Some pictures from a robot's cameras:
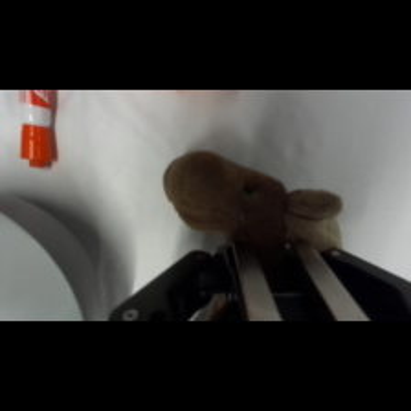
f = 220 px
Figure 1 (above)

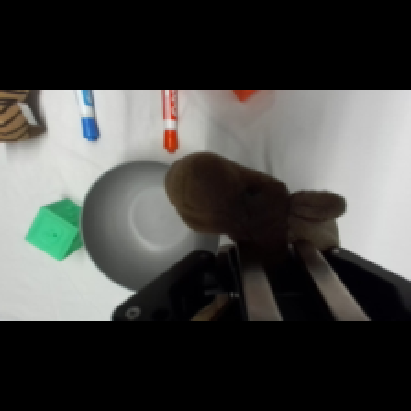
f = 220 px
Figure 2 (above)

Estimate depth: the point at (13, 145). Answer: 316 millimetres
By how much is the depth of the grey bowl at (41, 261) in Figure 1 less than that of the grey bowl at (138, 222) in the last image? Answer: 156 millimetres
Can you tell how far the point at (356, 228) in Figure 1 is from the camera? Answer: 165 millimetres
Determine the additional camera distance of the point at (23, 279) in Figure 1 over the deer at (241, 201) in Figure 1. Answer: 59 millimetres
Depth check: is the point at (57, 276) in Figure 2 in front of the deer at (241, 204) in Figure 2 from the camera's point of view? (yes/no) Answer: No
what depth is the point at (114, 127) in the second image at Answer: 304 millimetres
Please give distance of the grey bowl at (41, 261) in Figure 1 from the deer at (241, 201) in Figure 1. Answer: 163 millimetres
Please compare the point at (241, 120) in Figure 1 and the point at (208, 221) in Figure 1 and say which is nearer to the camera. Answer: The point at (208, 221) in Figure 1
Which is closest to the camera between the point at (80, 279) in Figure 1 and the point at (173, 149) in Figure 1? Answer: The point at (80, 279) in Figure 1
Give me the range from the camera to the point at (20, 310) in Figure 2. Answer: 375 millimetres
